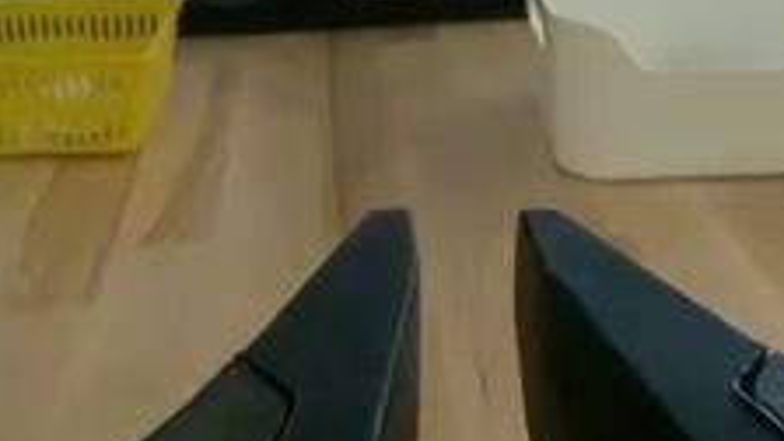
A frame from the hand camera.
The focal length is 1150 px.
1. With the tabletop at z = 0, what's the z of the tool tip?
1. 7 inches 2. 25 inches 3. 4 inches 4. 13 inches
1.
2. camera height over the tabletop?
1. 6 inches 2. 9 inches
2.
